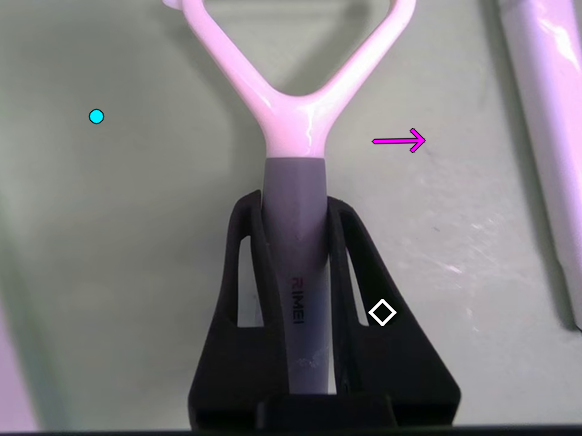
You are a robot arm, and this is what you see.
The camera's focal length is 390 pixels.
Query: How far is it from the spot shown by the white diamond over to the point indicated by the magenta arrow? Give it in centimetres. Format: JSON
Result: {"value_cm": 7.5}
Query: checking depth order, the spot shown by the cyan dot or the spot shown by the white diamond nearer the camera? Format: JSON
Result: {"value": "spot shown by the white diamond"}
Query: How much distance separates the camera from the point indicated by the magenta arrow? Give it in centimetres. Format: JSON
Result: {"value_cm": 14.1}
